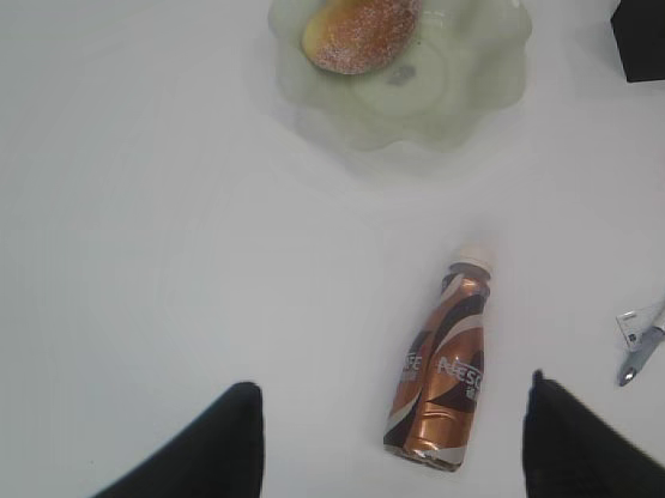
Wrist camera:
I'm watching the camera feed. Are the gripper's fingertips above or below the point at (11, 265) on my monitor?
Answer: below
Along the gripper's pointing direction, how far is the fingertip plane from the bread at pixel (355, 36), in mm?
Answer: 419
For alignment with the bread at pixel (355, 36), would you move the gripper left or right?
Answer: left
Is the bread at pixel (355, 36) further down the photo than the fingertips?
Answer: no
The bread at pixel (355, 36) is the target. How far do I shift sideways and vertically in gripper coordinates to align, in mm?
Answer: left by 29, then up by 76
